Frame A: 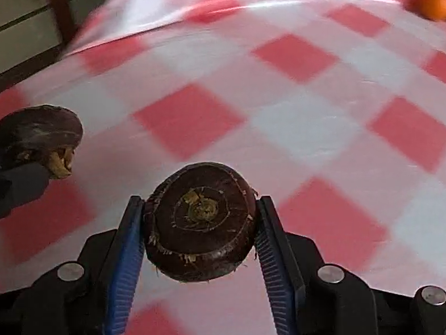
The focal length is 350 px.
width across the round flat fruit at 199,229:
3.6 cm
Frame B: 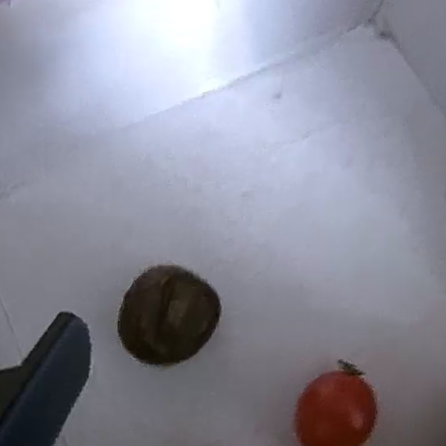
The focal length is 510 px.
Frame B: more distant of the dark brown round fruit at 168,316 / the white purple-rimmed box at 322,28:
the white purple-rimmed box
